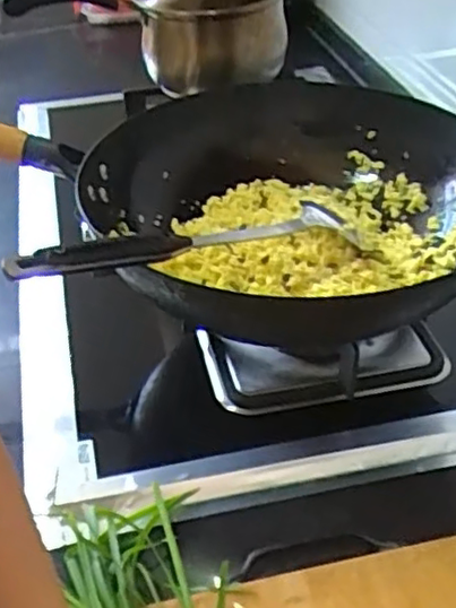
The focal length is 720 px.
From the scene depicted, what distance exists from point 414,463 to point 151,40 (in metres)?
0.591

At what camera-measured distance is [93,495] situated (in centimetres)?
53.5

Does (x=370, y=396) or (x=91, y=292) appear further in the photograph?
(x=91, y=292)

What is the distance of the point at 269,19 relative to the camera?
813 millimetres

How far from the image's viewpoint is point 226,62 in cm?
88.6

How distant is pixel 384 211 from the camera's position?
0.689 m

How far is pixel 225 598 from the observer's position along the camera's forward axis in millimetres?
455

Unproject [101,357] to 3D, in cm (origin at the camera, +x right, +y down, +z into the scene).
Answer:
(-13.9, 5.9, 78.2)

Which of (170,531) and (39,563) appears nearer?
(39,563)

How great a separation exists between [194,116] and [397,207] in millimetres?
210

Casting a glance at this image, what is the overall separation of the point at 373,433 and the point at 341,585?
149 millimetres

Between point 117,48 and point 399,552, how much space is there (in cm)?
109.6

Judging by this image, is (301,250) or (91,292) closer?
(301,250)

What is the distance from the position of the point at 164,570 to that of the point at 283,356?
0.746 feet

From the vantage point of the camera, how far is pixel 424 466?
0.558 metres

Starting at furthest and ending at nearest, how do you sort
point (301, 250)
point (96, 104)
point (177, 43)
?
point (96, 104), point (177, 43), point (301, 250)

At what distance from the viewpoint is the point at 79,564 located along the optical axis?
1.545ft

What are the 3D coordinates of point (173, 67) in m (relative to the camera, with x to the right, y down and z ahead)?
(-0.066, -0.284, 0.873)

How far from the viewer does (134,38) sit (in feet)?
4.242

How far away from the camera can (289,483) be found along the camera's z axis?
1.774ft

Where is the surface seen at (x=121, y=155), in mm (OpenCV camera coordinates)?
(-96, -134, 653)

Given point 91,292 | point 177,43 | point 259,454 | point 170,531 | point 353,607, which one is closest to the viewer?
point 353,607

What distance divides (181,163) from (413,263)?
0.237m
